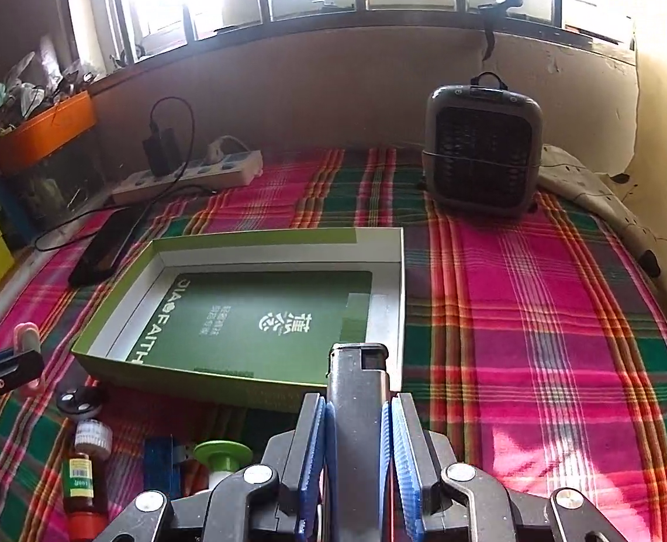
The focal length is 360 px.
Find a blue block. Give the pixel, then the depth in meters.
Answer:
(162, 463), 0.171 meters

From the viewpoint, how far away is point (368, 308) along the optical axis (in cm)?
26.6

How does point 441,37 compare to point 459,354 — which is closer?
point 459,354

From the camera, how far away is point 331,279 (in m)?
0.296

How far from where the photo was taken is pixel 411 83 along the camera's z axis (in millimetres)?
461

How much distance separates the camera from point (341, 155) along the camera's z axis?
526mm

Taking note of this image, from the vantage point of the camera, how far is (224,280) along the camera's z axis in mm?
314

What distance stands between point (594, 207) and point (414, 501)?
438 millimetres

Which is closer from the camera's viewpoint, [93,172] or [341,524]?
[341,524]

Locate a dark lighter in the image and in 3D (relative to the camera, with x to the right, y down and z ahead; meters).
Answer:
[357, 448], at (0.007, 0.058, 0.107)

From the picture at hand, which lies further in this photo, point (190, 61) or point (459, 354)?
point (190, 61)

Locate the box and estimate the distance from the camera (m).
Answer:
(217, 387), 0.201 m

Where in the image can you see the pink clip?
(28,338)

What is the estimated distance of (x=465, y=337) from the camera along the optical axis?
0.779ft

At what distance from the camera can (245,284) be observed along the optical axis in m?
0.305

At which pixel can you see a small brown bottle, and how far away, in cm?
(80, 492), 14.1 cm

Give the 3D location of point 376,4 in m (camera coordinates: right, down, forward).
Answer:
(0.055, -0.393, 0.418)

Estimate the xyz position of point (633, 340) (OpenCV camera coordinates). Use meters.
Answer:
(0.236, 0.047, 0.207)

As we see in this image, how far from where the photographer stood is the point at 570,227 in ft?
1.097

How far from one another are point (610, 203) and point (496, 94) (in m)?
0.224

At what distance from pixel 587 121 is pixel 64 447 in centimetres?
72.2

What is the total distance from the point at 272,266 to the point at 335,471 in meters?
0.234
